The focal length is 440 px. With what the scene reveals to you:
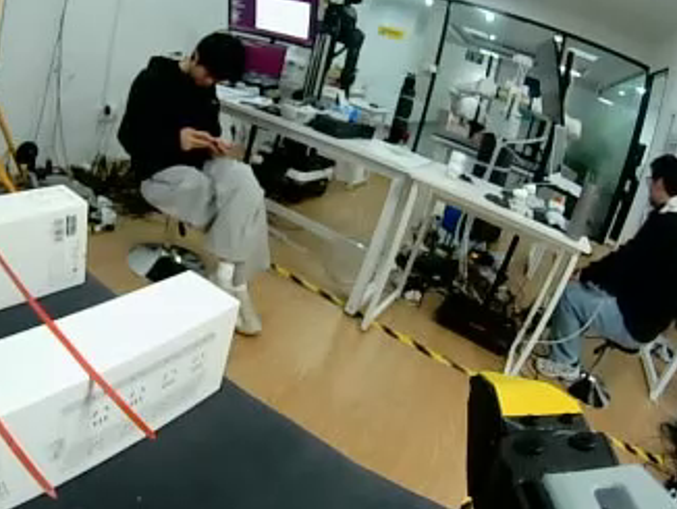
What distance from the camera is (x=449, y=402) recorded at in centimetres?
171.1

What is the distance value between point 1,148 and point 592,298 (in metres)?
3.323

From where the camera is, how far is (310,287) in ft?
7.256

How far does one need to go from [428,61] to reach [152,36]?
155.83 inches

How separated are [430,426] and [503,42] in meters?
5.253

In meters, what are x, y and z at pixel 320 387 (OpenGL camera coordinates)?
(-0.047, -0.494, -1.587)

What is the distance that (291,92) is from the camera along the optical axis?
304.3cm

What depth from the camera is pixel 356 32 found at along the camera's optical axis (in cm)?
305.3

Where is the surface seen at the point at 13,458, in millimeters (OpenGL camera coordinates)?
(-187, -139, -196)

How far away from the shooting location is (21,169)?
5.593 ft

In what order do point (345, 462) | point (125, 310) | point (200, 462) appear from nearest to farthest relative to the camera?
point (125, 310), point (200, 462), point (345, 462)

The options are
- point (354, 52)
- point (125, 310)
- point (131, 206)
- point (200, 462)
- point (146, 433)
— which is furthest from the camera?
point (354, 52)

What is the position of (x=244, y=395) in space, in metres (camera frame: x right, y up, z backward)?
(-0.086, -0.141, -0.410)

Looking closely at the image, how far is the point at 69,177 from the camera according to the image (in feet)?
7.519

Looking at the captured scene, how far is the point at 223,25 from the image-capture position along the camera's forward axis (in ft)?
10.670

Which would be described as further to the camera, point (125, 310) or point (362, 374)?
point (362, 374)

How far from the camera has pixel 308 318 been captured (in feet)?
6.441

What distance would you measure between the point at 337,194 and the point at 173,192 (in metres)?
2.300

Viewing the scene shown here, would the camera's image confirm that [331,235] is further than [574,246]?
Yes

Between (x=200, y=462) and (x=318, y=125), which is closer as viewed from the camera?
(x=200, y=462)

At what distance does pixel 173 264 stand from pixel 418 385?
1240 mm

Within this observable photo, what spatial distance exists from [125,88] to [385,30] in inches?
161.13

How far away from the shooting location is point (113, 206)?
7.281 feet
